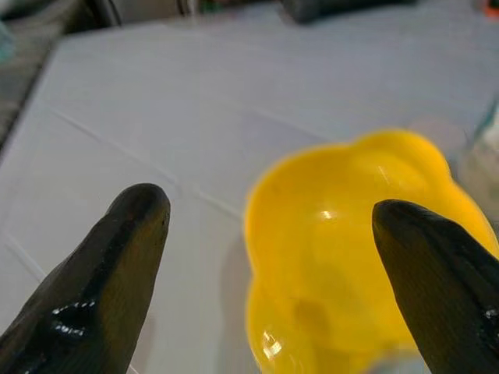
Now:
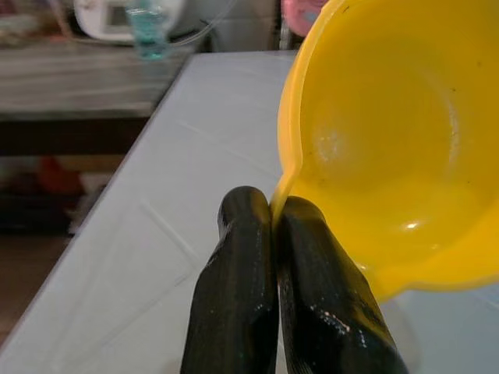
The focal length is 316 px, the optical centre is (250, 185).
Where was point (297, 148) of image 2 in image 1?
moved
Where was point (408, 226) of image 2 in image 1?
out of view
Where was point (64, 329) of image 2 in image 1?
out of view
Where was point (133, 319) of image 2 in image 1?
out of view
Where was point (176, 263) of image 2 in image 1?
out of view
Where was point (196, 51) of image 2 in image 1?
[64, 30]
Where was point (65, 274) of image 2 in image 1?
out of view
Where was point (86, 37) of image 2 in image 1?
out of view
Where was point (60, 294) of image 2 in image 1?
out of view
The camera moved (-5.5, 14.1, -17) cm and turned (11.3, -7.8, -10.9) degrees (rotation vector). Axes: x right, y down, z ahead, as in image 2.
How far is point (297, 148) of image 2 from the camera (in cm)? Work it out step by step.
Same point in image 1: it moved, so can't triangulate
Depth by eye ≈ 8.8 cm
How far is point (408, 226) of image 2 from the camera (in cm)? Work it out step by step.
Same point in image 1: out of view, so can't triangulate
Depth by eye ≈ 14.5 cm
